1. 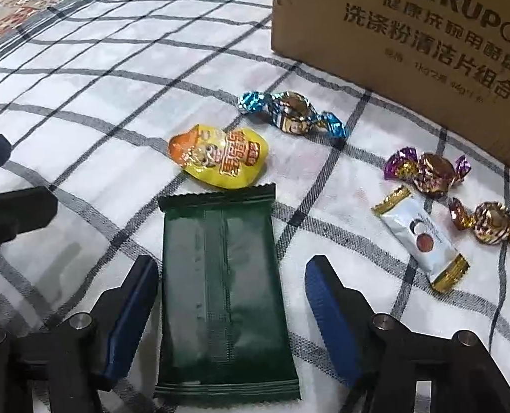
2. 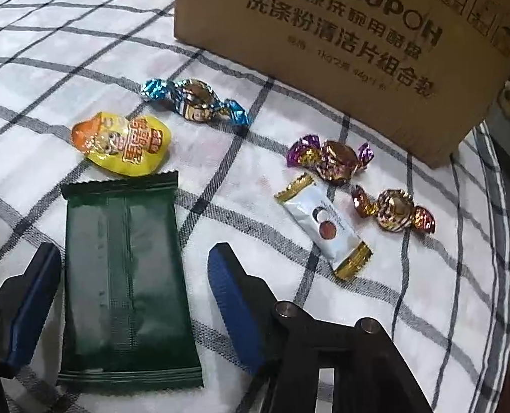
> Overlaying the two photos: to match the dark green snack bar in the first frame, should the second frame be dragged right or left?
Right.
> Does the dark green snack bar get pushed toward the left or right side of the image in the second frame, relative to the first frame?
Left.
